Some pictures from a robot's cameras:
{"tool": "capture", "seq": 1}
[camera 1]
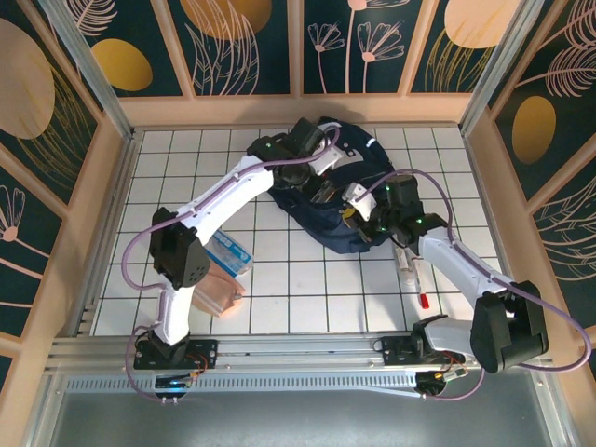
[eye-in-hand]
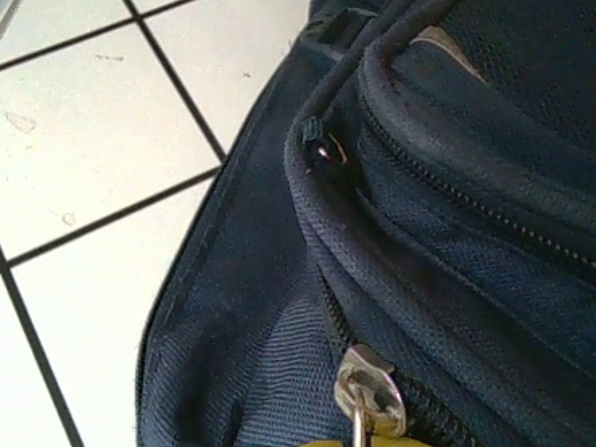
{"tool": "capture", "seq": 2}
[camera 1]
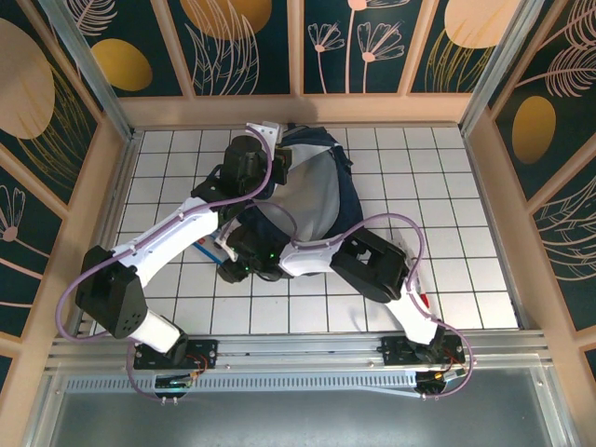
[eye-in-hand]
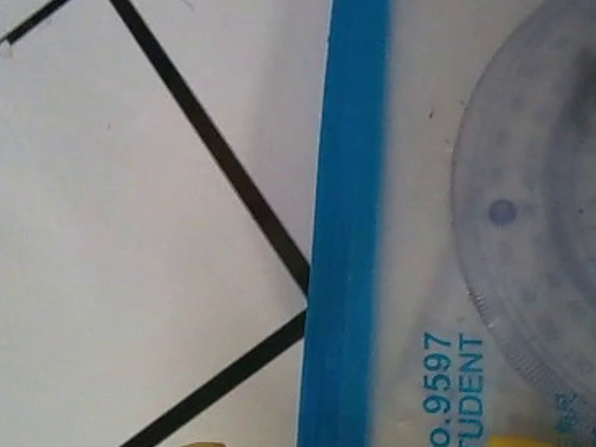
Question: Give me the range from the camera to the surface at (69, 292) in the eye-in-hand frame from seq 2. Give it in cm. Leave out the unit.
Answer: 12.8

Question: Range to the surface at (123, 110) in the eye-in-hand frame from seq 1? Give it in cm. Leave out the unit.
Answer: 29.8

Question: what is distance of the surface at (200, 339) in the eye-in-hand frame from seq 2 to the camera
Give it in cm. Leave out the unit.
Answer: 11.6

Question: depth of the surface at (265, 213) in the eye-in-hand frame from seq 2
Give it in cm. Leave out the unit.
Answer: 11.9

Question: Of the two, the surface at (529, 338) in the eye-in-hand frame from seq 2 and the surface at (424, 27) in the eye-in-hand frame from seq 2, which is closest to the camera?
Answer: surface at (529, 338) in the eye-in-hand frame from seq 2

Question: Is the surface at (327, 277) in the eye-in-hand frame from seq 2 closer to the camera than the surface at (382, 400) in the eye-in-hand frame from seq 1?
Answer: nope

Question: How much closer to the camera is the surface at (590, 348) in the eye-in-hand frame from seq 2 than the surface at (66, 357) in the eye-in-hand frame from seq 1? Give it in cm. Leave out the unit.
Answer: 15.1

